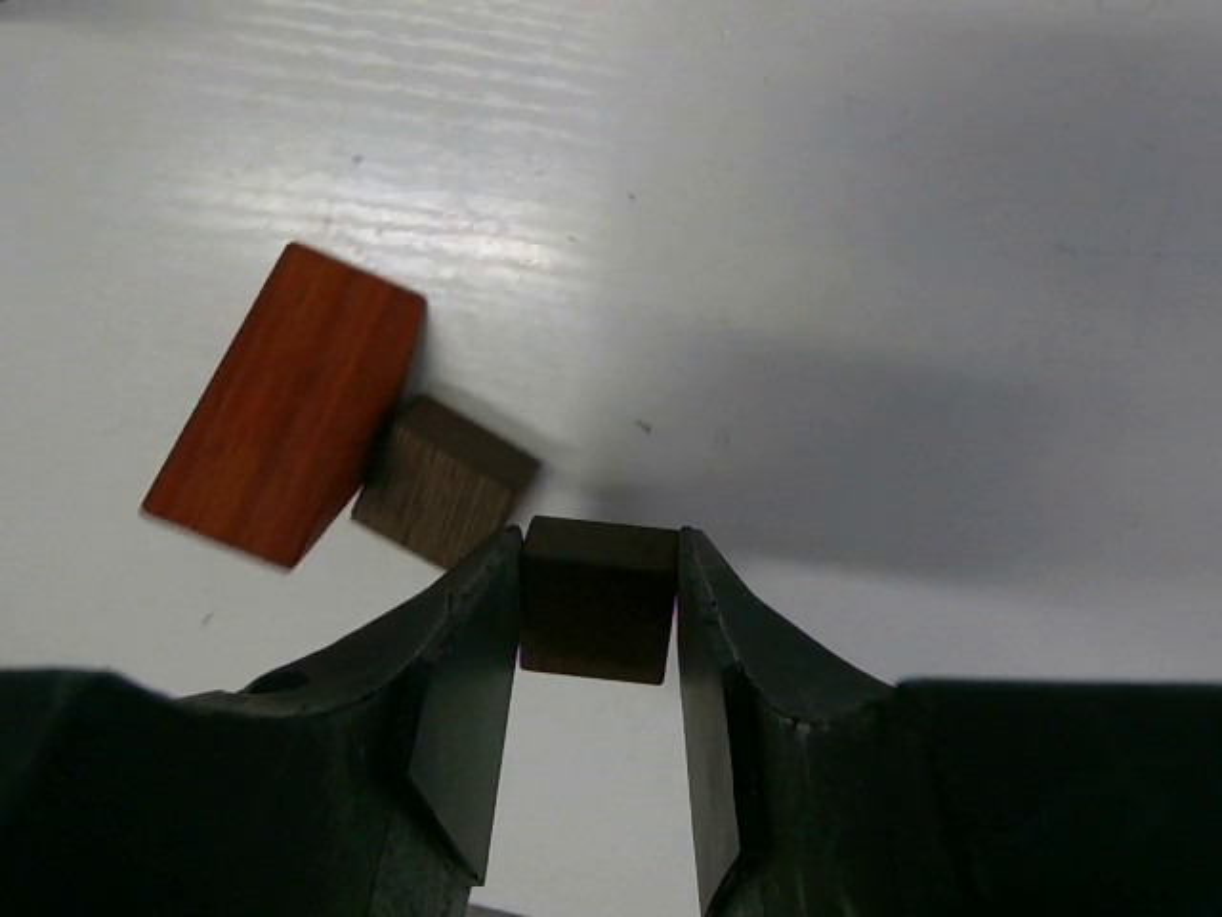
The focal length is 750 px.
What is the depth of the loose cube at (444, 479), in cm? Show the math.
Real span ≈ 3.2 cm
Edge pixels: (405, 550), (476, 423)
Span in the image = √((476 - 405)² + (550 - 423)²) = 145 px
Depth = focal length · real span / span in the image = 750 · 3.2 / 145 = 16.6 cm
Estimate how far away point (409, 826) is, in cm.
7.5
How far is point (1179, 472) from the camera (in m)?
0.15
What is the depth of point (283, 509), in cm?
13.6
